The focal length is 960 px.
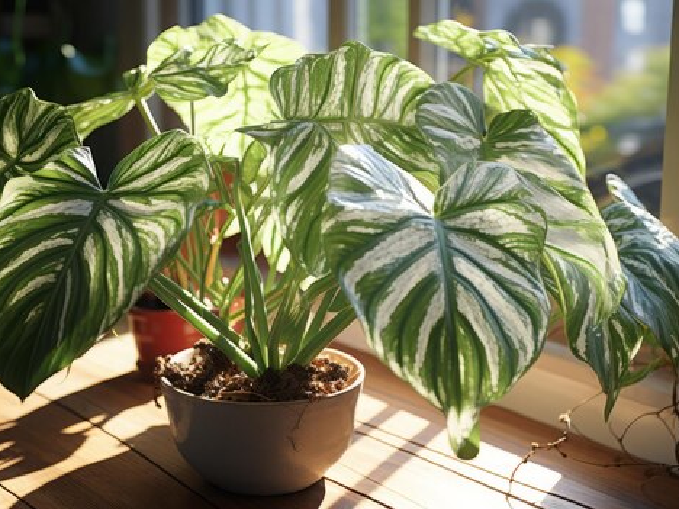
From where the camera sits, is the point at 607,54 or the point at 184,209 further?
the point at 607,54

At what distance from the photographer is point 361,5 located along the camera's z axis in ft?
6.65

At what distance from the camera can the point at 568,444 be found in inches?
55.8

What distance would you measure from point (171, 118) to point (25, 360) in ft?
6.32

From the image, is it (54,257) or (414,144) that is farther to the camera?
(414,144)

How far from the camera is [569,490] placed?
1248 mm

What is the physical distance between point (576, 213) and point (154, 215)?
16.0 inches

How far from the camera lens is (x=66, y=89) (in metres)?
2.70

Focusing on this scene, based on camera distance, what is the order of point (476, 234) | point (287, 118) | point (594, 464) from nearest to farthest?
1. point (476, 234)
2. point (287, 118)
3. point (594, 464)

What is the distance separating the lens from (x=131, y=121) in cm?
279

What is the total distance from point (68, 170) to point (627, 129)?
0.97 m

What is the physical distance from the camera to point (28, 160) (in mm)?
1074

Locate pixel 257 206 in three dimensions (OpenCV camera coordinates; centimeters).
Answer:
(-10, -6, 120)

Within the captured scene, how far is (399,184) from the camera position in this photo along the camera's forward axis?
2.87ft

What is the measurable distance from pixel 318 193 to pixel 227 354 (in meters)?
0.30

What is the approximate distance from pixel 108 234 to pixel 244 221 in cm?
26

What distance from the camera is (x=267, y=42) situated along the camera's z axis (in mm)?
1337

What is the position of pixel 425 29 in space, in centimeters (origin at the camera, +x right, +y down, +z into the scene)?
(11, -29, 126)

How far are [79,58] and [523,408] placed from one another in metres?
1.74

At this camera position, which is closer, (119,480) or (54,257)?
(54,257)

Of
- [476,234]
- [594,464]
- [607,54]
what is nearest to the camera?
[476,234]

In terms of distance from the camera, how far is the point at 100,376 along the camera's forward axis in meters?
1.68

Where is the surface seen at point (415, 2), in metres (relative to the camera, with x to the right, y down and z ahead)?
(0.14, -0.46, 1.76)
